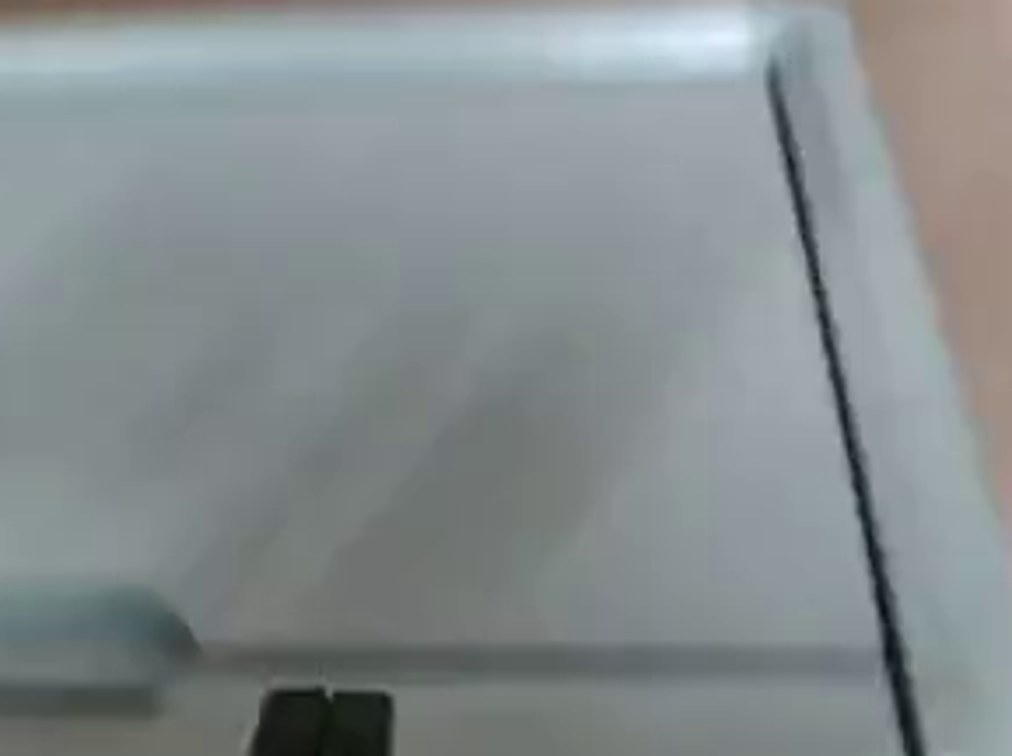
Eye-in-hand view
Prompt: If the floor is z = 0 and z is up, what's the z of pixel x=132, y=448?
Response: Roughly 11.5 centimeters.

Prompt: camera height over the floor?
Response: Roughly 26.0 centimeters.

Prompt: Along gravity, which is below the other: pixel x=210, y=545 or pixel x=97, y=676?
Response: Pixel x=210, y=545.

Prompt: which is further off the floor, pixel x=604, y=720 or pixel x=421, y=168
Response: Pixel x=604, y=720.

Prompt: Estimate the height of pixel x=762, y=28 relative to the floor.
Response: Roughly 0.0 centimeters.

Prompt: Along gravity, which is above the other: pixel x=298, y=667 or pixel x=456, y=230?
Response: Pixel x=298, y=667.

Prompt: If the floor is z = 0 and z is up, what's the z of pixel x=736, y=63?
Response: Roughly 0.0 centimeters.

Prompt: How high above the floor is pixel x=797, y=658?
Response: Roughly 15.6 centimeters.

